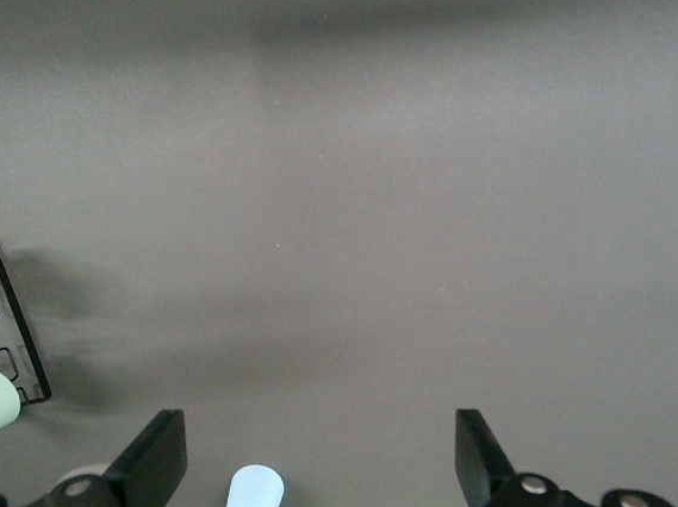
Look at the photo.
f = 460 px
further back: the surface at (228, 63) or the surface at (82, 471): surface at (82, 471)
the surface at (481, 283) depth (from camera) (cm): 59.1
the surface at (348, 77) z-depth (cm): 54.1
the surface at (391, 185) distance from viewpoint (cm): 56.6
